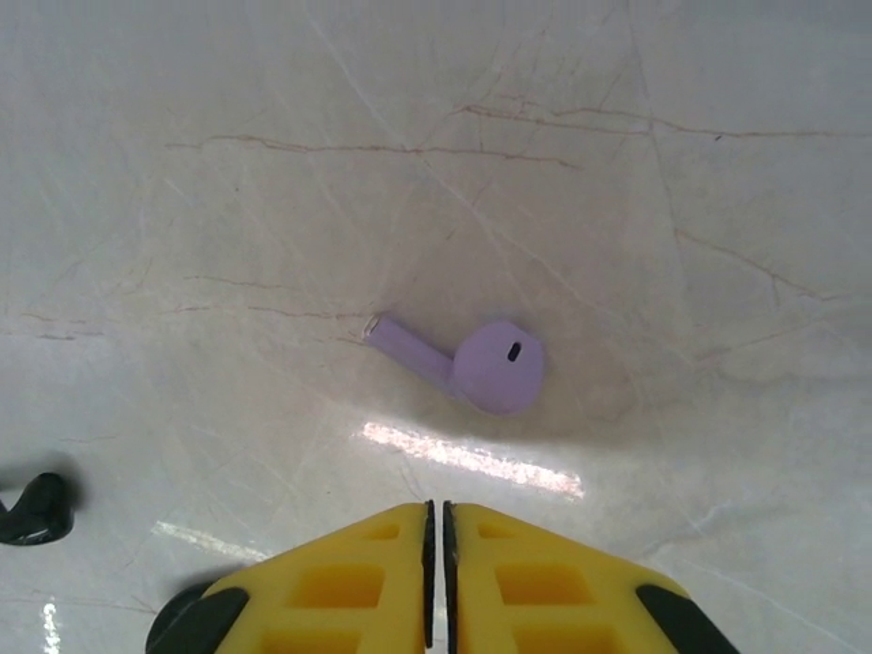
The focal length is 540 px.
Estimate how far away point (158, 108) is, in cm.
9.7
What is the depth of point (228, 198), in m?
0.10
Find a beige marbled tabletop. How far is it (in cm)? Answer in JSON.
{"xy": [681, 136], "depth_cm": 8.3}
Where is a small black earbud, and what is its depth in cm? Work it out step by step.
Pixel: (32, 511)
Opposite edges: (39, 474), (39, 544)
Size in the image = 544 − 474 = 70 px
Physical size ≈ 1.6 cm
Distance from the camera = focal length × physical size / size in the image = 540 × 1.6 / 70 = 12.3 cm
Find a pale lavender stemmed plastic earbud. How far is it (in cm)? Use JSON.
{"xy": [470, 360], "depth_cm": 10.0}
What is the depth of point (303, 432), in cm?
11.5
